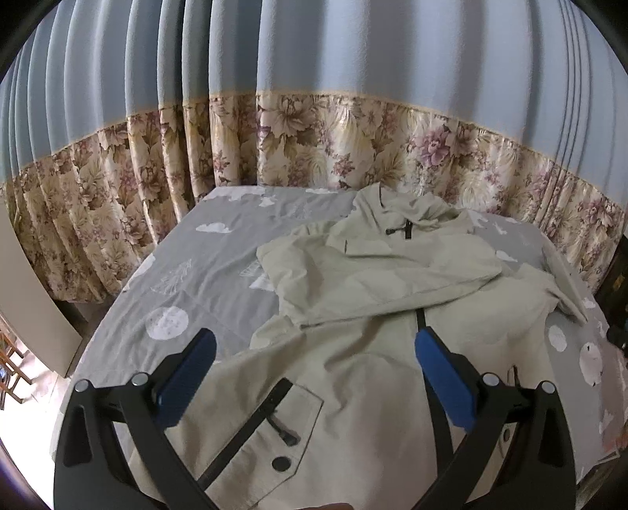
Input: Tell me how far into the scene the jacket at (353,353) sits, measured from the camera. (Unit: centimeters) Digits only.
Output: 23.0
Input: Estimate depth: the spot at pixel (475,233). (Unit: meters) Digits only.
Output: 0.460
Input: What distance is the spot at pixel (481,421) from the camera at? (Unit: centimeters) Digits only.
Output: 4.6
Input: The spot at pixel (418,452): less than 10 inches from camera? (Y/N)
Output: Y
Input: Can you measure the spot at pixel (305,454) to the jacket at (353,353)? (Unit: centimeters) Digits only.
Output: 11.3
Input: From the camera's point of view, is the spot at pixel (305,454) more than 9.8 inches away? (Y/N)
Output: N
